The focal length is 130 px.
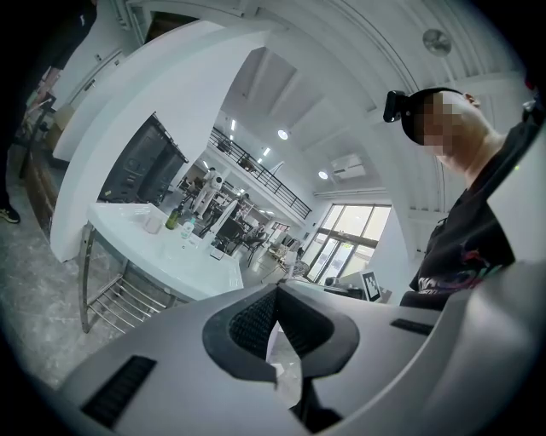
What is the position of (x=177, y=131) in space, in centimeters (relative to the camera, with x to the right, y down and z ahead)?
(-186.4, -167.2, 182.8)

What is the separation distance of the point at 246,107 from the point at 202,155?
3.081 metres

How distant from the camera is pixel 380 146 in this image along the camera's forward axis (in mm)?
1244

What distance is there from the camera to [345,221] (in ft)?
17.446

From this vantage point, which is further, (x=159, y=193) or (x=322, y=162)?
(x=322, y=162)

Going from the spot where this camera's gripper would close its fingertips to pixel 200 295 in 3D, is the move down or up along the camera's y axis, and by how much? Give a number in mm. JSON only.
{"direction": "down", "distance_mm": 201}

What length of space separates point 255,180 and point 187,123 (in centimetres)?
399.2

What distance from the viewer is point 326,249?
5.312m

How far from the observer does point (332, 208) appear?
6422 mm

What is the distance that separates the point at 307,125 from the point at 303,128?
248 mm

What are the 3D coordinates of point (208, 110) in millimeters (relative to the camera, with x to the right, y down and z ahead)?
(-1512, -2495, 2237)

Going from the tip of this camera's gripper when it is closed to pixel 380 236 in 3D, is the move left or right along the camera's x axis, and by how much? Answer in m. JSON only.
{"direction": "right", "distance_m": 3.686}

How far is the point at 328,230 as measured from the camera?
18.836ft

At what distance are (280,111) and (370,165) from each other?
14.590 ft

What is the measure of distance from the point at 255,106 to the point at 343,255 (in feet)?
25.057

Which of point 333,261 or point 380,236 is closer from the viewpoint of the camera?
point 380,236

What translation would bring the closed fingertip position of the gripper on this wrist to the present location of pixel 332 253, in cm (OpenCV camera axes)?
(236.9, 138.3, 485.1)

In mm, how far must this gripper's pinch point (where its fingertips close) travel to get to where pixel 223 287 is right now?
551

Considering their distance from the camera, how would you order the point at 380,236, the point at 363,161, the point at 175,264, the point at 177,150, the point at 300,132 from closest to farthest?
1. the point at 175,264
2. the point at 177,150
3. the point at 380,236
4. the point at 363,161
5. the point at 300,132

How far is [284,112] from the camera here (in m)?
4.670

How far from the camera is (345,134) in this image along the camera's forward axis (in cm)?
397.9

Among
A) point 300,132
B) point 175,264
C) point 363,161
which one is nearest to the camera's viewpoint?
point 175,264

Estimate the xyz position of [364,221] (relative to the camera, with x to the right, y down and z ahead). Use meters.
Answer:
(3.611, 0.127, 4.557)

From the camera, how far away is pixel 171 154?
4.848 ft

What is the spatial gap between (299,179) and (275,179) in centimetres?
132.8

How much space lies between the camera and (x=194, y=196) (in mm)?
3762
